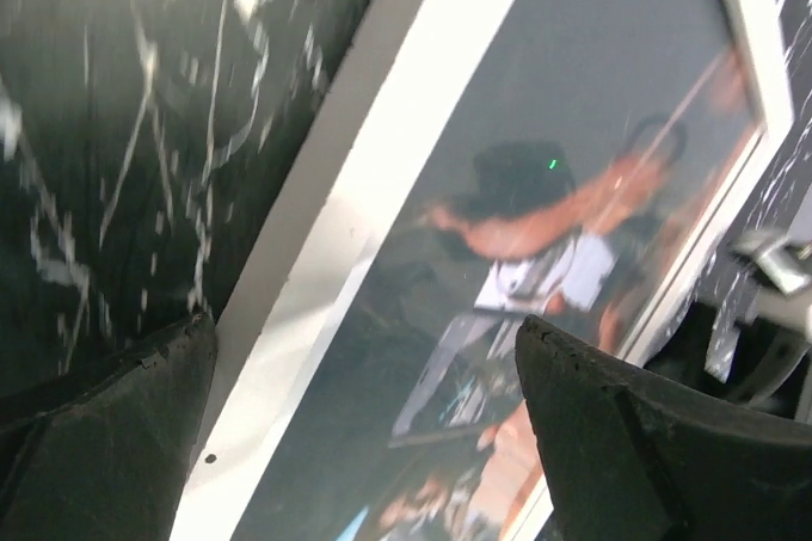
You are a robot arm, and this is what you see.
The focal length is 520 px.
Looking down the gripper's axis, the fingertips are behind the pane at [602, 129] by 10.6 centimeters.
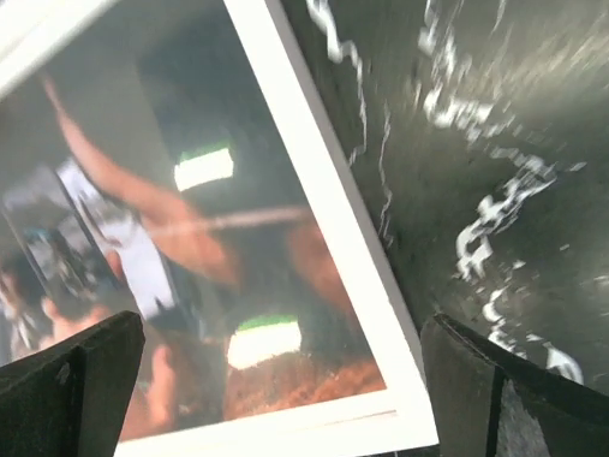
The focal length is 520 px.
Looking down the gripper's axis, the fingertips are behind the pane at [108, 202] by 17.1 centimeters.
